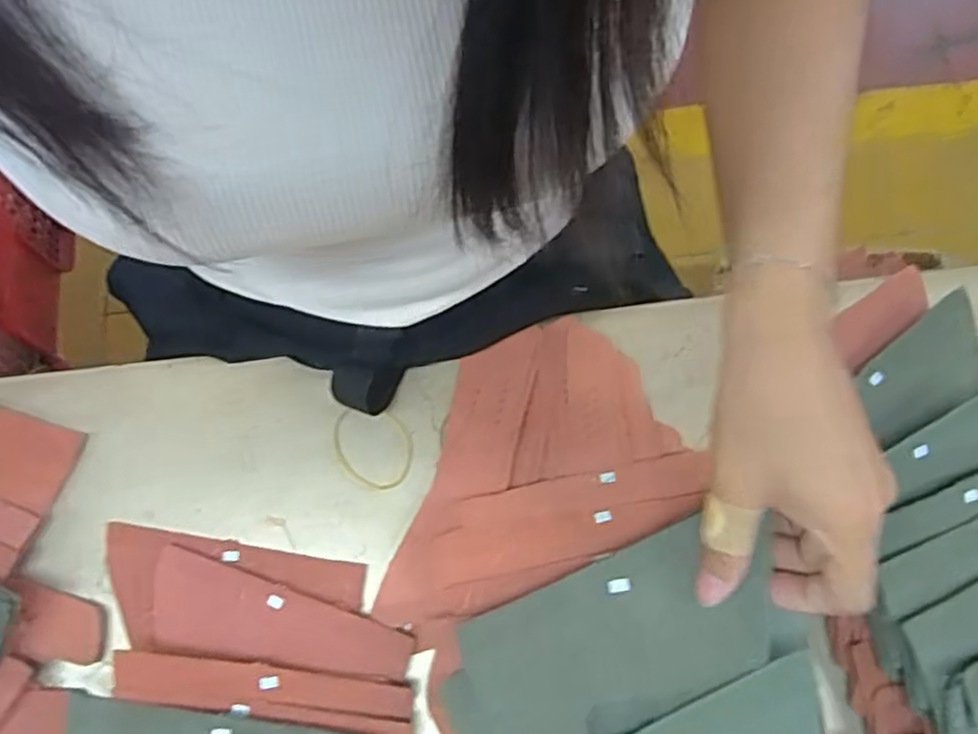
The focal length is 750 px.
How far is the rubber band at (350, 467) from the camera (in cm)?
43.9
